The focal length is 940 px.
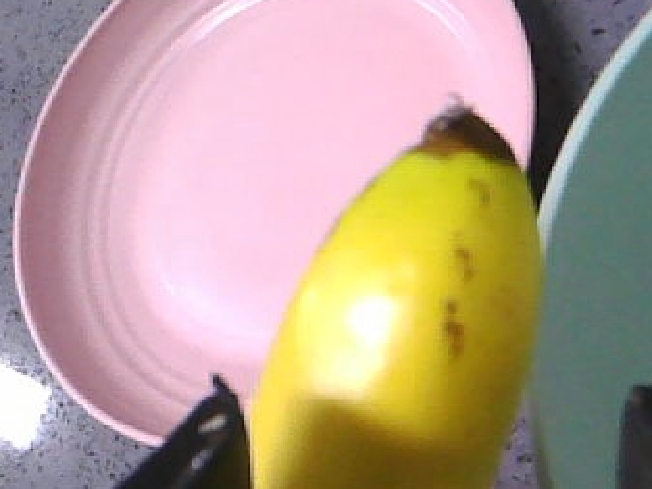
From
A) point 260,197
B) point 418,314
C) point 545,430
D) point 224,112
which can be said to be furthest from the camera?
point 224,112

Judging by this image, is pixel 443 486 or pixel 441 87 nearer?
pixel 443 486

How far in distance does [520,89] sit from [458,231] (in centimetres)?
16.2

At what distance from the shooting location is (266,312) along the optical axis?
0.314 m

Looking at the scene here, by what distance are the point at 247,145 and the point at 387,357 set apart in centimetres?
23.2

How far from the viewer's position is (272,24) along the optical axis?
0.355 meters

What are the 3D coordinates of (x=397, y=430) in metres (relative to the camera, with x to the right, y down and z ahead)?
(0.009, 0.023, 0.119)

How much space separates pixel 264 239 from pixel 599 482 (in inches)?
6.94

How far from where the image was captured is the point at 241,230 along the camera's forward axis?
1.087 ft

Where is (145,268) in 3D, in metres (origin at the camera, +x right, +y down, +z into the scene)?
(-0.064, 0.008, 0.346)

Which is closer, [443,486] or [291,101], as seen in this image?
[443,486]

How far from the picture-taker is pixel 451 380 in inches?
4.64

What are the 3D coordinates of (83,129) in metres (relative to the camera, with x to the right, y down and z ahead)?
(-0.091, -0.044, 0.367)

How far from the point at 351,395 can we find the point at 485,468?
2.1cm

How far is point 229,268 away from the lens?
0.328 metres

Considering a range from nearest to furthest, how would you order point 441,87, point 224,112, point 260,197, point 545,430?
point 545,430, point 441,87, point 260,197, point 224,112

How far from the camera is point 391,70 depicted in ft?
1.056

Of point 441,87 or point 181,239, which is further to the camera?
point 181,239

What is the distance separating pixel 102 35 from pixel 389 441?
0.287 meters

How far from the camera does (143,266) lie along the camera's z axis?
0.346m

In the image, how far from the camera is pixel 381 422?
0.390 ft

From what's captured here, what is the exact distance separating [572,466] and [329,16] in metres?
0.218

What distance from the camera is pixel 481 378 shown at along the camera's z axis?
11.9cm
